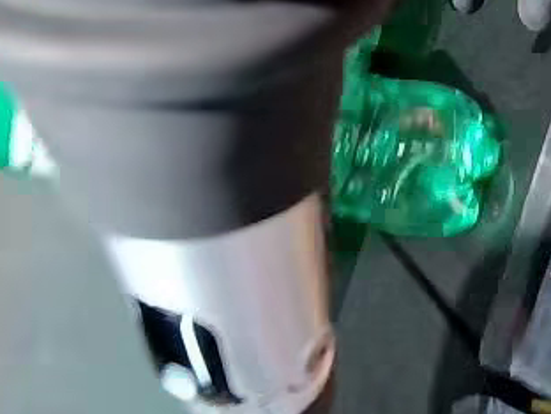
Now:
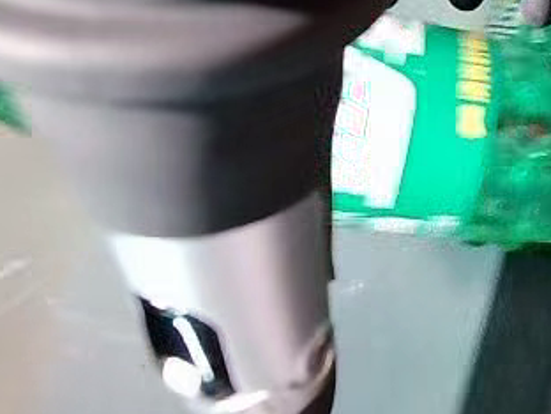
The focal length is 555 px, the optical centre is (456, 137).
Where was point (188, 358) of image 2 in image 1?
on the gripper
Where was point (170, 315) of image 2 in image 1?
on the gripper
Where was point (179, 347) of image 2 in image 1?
on the gripper
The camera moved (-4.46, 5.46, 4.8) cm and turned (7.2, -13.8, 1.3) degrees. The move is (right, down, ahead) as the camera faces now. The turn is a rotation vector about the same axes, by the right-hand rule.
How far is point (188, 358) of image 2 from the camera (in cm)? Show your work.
Match in image 1: it moves with the camera, so can't triangulate
Depth ≈ 7.1 cm
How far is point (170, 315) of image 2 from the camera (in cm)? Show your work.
Match in image 1: it moves with the camera, so can't triangulate
Depth ≈ 6.8 cm
